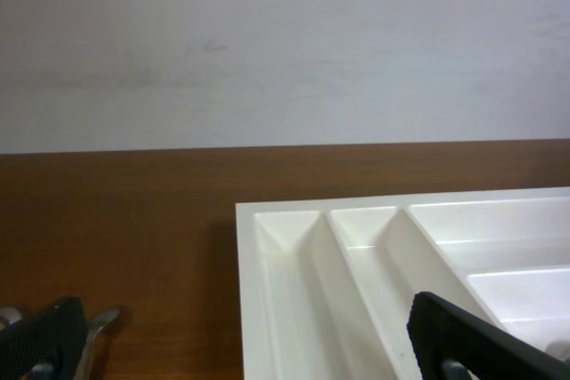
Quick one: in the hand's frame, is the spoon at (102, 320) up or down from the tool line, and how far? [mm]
down: 155
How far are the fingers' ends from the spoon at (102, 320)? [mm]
245
